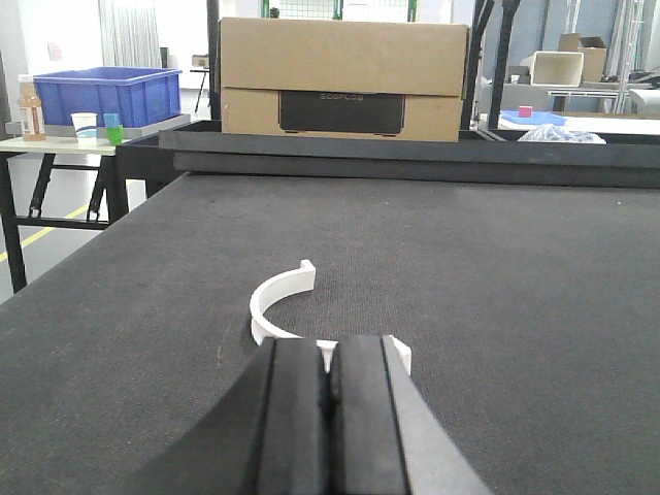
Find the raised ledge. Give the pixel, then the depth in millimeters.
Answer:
[413,159], 979 millimeters

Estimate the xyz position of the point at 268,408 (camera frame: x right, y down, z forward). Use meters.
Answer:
(-0.008, 0.030, 0.085)

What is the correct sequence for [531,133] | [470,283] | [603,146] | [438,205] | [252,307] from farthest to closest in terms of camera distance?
1. [531,133]
2. [603,146]
3. [438,205]
4. [470,283]
5. [252,307]

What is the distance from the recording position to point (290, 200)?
0.849m

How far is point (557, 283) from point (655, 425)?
0.233 metres

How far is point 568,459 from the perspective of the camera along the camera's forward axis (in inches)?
12.49

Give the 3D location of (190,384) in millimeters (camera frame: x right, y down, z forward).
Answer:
(-93, 118, 381)

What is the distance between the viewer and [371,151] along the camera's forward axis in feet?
3.209

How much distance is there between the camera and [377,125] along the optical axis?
98.8 cm

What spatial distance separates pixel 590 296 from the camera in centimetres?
53.7

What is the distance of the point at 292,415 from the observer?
8.3 cm

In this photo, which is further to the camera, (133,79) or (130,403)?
(133,79)

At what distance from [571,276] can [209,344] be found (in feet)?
1.346

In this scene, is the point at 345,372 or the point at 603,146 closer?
the point at 345,372

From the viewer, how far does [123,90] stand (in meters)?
1.511

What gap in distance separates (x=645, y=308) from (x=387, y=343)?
1.691 feet

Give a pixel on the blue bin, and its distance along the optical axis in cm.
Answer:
[104,93], 152.6 cm

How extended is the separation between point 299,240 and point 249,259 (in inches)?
3.41

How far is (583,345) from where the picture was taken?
0.443 m
